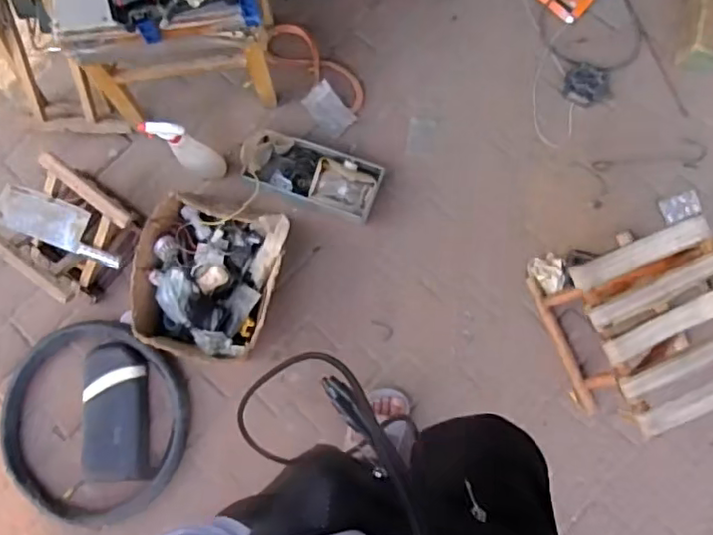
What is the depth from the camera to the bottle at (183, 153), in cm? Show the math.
Edge pixels: (146, 121), (224, 176)
Physical size across the line of sight: about 20.3 cm
Size in the image = sqrt((224 - 146)^2 + (176 - 121)^2) = 95 px
Focal length: about 610 px
Distance from the camera = focal length * physical size / size in the image = 610 * 20.3 / 95 = 130.3 cm
